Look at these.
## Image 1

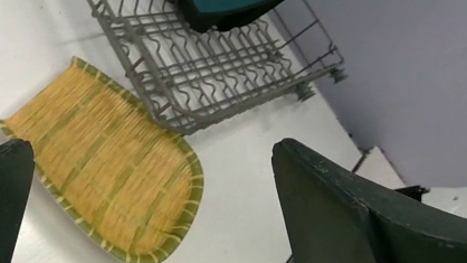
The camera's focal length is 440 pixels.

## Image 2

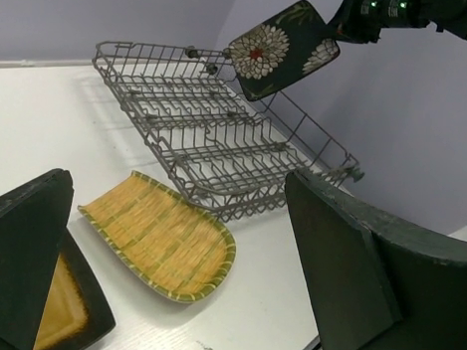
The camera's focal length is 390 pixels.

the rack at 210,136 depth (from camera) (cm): 83.3
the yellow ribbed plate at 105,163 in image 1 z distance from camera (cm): 46.1
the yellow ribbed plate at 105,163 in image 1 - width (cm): 20.7
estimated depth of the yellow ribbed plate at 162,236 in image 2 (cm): 56.7
